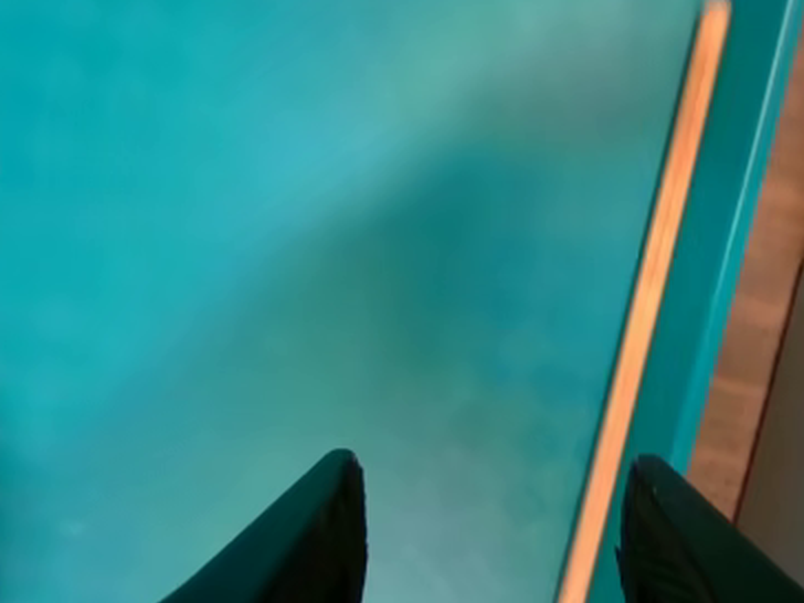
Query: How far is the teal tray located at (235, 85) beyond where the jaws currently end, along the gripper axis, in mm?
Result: Looks like 110 millimeters.
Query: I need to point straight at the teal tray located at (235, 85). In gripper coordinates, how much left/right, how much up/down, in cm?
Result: It's 6.6 centimeters left and 2.9 centimeters up in the gripper's frame.
